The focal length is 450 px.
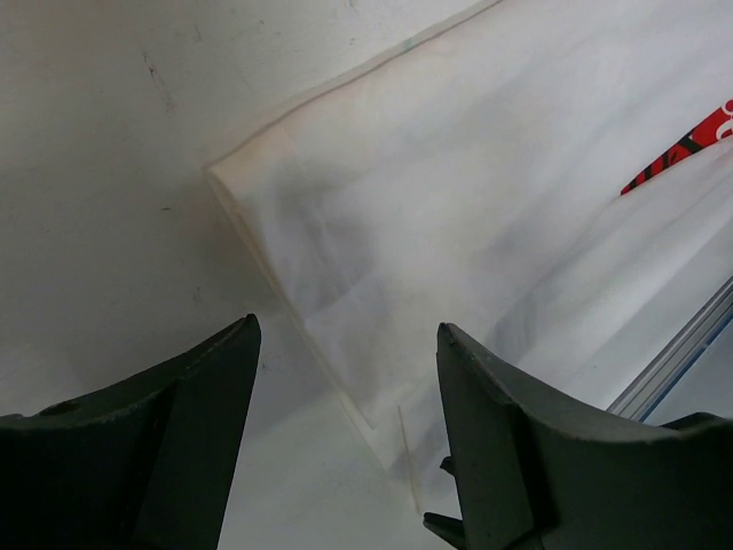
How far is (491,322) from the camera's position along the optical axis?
0.25m

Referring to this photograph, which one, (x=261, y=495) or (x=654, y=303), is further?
(x=654, y=303)

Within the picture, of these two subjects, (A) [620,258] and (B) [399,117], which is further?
(A) [620,258]

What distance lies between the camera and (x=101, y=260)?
0.12 meters

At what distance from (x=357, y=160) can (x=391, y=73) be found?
0.105 ft

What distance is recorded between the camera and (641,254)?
318 mm

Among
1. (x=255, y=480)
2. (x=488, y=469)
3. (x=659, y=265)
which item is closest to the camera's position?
(x=488, y=469)

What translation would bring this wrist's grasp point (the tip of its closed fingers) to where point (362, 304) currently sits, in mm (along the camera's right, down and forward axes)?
(5, -7, 39)

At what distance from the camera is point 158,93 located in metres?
0.12

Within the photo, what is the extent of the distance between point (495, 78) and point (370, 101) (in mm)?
63

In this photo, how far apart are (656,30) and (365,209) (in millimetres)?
198

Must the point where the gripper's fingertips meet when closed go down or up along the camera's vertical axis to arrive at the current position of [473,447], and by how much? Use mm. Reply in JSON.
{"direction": "down", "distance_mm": 21}

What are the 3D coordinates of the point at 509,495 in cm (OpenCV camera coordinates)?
(2.5, 3.8, 7.7)

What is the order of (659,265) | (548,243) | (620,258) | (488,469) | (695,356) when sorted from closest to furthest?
(488,469) < (548,243) < (620,258) < (659,265) < (695,356)

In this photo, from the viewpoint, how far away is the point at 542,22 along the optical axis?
0.617 feet

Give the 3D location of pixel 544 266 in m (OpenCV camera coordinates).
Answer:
(0.102, -0.007, 0.253)

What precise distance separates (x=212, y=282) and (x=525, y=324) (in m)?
0.19

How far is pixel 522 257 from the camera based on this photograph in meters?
0.24

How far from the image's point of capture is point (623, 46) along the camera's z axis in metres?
0.22

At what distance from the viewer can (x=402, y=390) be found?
224 mm

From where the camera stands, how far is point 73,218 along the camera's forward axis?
0.12 metres

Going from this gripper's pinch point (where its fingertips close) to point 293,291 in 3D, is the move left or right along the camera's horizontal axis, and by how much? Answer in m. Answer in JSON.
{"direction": "left", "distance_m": 0.020}

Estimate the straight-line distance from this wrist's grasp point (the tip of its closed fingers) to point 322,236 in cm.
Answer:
3.7

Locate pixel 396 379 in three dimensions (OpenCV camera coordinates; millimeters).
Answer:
(16, 50, 219)

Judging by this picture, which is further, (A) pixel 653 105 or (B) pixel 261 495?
(A) pixel 653 105

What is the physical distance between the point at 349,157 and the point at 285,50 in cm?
4.0

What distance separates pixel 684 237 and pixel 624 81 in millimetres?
182
